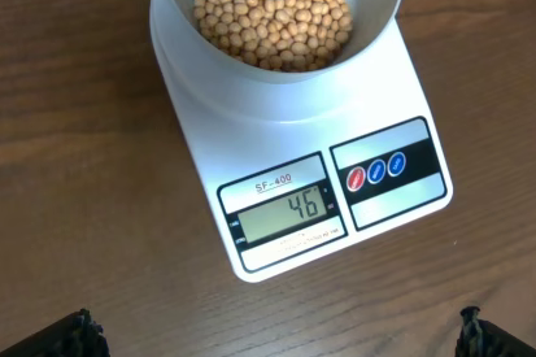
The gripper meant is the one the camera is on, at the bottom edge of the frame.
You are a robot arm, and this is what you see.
How far are the pincers' tips from the scale seen at (316,148), in centimeters? Format: JSON
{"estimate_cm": 17.5}
How much more must the gripper move forward for its fingers to be level with the display seen at (287,212), in centimeters? Format: JSON
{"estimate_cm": 15.4}
